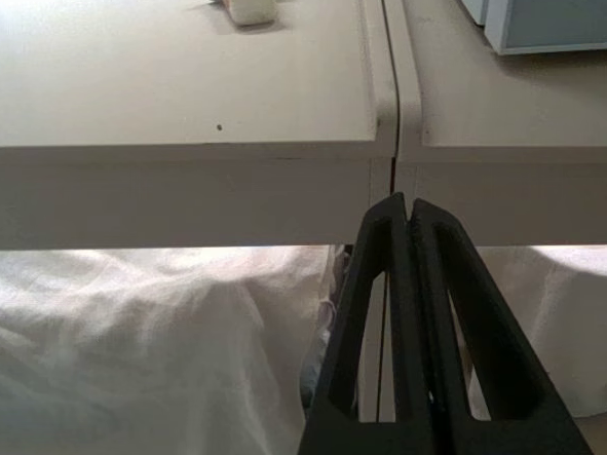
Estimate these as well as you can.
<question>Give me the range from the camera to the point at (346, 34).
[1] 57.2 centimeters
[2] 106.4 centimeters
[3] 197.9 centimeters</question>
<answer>1</answer>
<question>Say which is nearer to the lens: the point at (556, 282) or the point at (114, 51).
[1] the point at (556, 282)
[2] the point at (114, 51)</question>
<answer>2</answer>
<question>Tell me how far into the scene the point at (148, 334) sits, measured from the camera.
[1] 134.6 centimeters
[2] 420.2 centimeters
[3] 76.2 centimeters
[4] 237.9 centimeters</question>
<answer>3</answer>
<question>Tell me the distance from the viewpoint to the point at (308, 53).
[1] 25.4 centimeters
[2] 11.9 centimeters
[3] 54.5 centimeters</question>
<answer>3</answer>
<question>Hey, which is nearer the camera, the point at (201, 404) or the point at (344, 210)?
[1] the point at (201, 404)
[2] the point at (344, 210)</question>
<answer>2</answer>
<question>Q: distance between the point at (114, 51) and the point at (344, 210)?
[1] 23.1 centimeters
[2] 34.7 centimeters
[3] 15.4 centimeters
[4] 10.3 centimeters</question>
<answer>1</answer>
